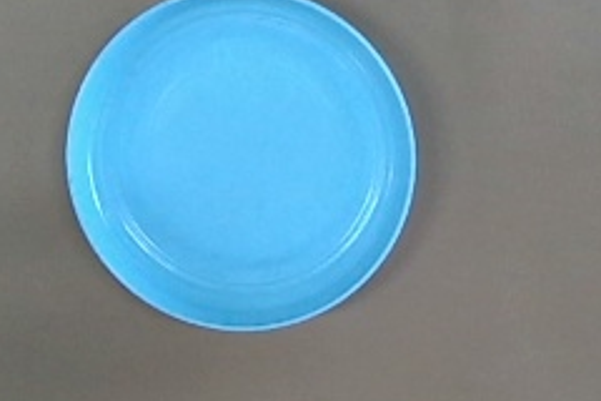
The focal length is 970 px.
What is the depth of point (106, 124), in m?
0.562
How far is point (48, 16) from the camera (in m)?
0.569
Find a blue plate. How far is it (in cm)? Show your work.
Location: (244, 154)
Edge pixels: (68, 157), (414, 157)
Span in the image = 414 − 68 = 346 px
Physical span ≈ 19.7 cm
Depth = focal length × physical span ÷ span in the image = 970 × 19.7 ÷ 346 = 55.2 cm
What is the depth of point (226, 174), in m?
0.569
